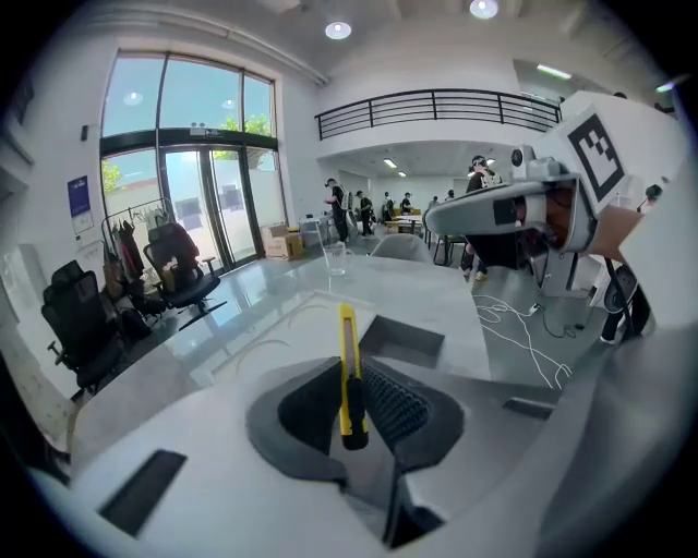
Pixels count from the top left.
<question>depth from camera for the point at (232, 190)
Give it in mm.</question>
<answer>2490 mm.</answer>
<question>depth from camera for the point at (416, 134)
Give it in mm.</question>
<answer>2711 mm.</answer>
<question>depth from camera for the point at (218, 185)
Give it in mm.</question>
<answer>2237 mm.</answer>
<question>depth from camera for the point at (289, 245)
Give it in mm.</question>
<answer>2995 mm.</answer>
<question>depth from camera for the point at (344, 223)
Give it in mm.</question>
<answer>3680 mm.</answer>
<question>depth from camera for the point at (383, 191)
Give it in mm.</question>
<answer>5230 mm.</answer>
